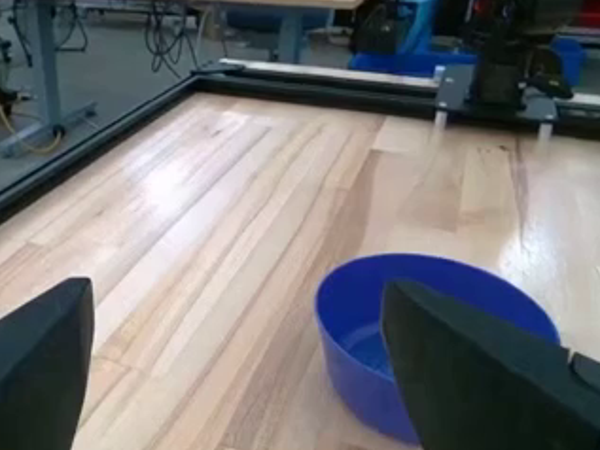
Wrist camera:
Question: Work out how far the spot at pixel (2, 138) is from the camera's viewpoint. Roughly is fine.
Answer: 265 cm

Question: Please give distance of the spot at pixel (148, 256) from the spot at pixel (527, 225). Roughly is fine.
Answer: 31 cm

Question: The spot at pixel (527, 225) — depth? Roughly is fine.
Answer: 53 cm

Question: Taking 21 cm as the threshold, is the spot at pixel (148, 256) beyond it from the camera? Reply YES or NO.
Answer: YES

Question: Estimate depth: the spot at pixel (33, 252). Roughly is fine.
Answer: 43 cm

